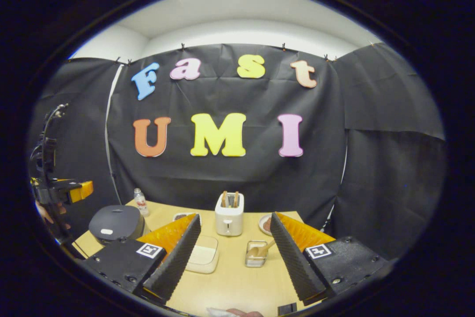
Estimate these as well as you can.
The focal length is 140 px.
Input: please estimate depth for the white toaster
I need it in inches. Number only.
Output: 22.1
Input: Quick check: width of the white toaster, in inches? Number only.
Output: 4.7
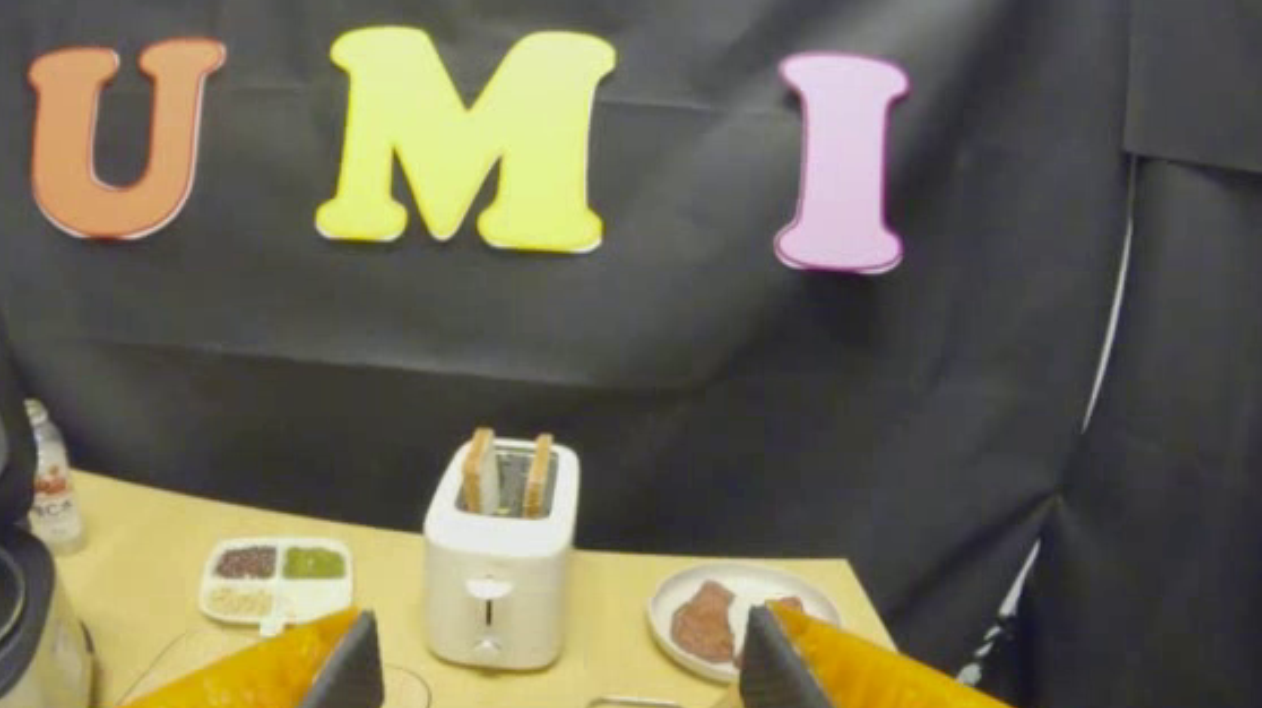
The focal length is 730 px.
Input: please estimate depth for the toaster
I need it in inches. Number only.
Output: 22.3
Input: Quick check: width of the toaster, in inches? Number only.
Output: 4.6
